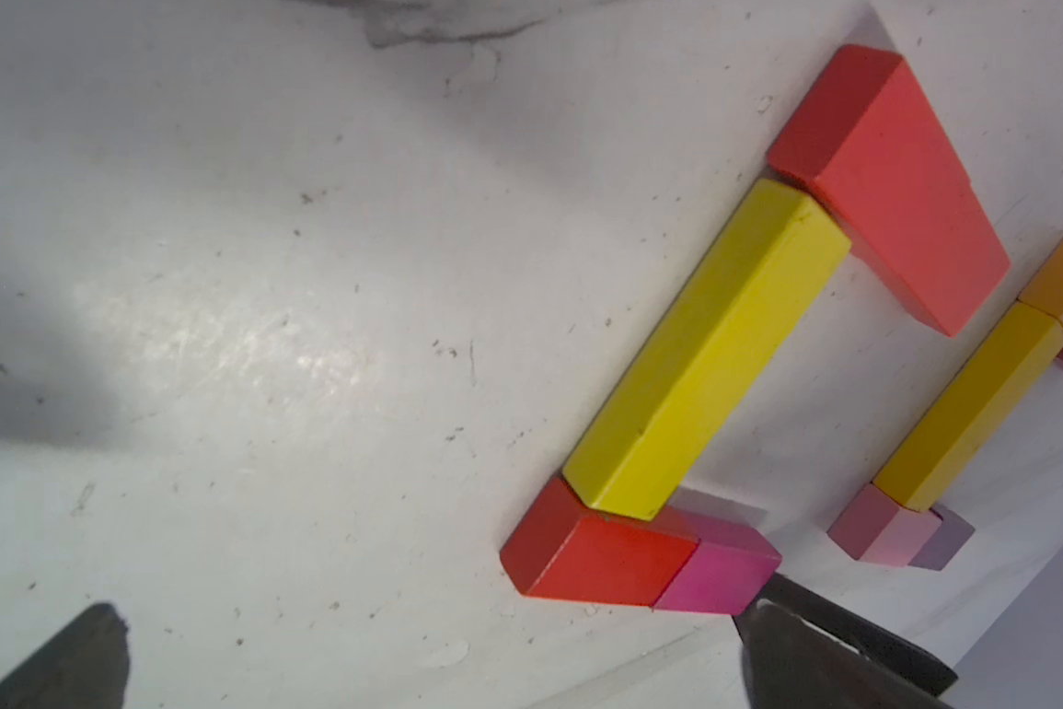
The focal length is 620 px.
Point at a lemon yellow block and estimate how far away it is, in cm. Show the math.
Position in the image: (766, 267)
Opposite edges: (599, 509), (813, 200)
Apparent span = √((813 - 599)² + (509 - 200)²) = 376 px
Physical span ≈ 8.8 cm
Depth = focal length × physical span / apparent span = 620 × 8.8 / 376 = 14.5 cm
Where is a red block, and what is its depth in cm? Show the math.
Position in the image: (864, 148)
Opposite edges: (850, 235), (950, 142)
Apparent span = √((950 - 850)² + (235 - 142)²) = 137 px
Physical span ≈ 3.3 cm
Depth = focal length × physical span / apparent span = 620 × 3.3 / 137 = 14.9 cm
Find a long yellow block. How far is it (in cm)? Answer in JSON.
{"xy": [1023, 344], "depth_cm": 24.7}
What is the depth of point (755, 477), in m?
0.23
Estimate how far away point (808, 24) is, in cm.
13.8
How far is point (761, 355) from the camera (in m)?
0.16
